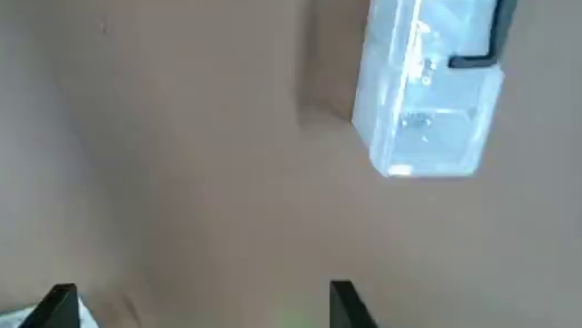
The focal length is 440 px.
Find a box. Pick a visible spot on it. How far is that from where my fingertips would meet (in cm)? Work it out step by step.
Where the fingertips would meet: pixel (208, 284), depth ≈ 15.6 cm
Box: pixel (444, 29), depth ≈ 41.0 cm
Forward = object depth − fingertip depth = 41.0 − 15.6 = 25.4 cm
Right of the fingertips ≈ 21.1 cm
Down from the fingertips ≈ -15.3 cm
Distance = √(forward² + right² + down²) = √(25.4² + 21.1² + (-15.3)²) = 36.4 cm
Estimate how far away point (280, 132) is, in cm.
55.1
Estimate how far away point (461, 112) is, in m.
0.450
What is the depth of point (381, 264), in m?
0.643
